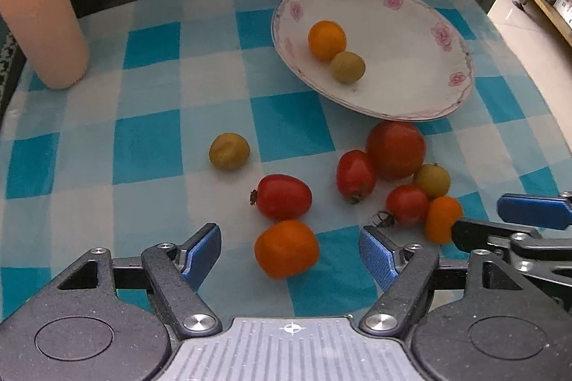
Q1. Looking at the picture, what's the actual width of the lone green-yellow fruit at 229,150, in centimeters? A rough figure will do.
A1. Approximately 3 centimeters.

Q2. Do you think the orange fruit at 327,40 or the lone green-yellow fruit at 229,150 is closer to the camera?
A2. The lone green-yellow fruit.

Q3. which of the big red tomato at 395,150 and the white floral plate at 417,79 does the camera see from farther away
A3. The white floral plate.

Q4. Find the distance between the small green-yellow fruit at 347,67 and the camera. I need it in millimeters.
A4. Approximately 232 millimeters.

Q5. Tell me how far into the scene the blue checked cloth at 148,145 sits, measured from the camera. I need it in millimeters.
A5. Approximately 215 millimeters.

